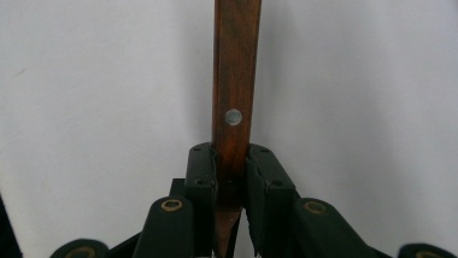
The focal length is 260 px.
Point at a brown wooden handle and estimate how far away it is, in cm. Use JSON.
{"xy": [236, 12], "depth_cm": 7.0}
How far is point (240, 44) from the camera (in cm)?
7.3
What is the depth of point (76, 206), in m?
0.127
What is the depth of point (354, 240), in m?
0.055
